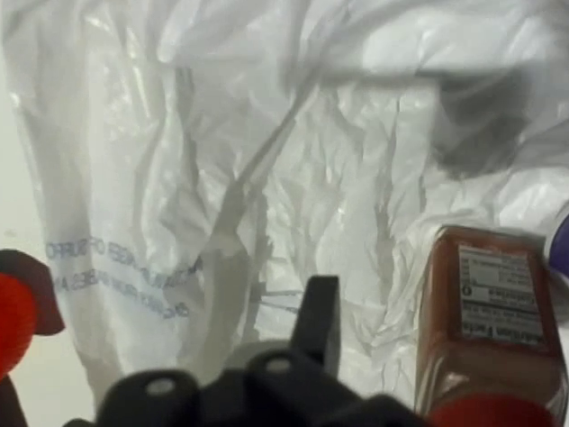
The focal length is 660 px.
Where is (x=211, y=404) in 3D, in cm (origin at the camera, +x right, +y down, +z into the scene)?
(-1.2, 3.2, 11.6)

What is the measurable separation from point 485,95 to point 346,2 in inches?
2.26

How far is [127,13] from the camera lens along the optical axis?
196 millimetres

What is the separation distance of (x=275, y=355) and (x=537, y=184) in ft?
0.503

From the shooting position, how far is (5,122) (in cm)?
27.7

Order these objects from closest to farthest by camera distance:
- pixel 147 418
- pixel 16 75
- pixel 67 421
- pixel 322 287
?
pixel 147 418 → pixel 322 287 → pixel 16 75 → pixel 67 421

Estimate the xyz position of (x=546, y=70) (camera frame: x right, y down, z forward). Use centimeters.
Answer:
(8.9, -4.9, 21.3)

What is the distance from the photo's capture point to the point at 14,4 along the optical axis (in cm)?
19.5

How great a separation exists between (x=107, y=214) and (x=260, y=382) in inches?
4.97

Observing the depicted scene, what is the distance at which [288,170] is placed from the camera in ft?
0.796

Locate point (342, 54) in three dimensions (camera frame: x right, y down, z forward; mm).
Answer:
(20, -54, 222)

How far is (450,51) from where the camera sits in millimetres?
217

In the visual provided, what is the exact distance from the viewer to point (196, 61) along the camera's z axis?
204mm

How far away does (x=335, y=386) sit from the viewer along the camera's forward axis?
109mm

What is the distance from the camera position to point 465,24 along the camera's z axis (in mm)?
210

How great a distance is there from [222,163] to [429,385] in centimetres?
9.7

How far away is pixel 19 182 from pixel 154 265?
9.3 centimetres

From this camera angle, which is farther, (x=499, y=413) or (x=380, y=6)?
(x=380, y=6)

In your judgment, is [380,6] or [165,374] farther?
[380,6]

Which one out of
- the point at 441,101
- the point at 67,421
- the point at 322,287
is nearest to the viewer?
the point at 322,287

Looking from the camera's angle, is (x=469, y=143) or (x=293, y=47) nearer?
(x=293, y=47)

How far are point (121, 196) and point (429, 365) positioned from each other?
11.0cm

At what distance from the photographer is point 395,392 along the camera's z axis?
0.293m
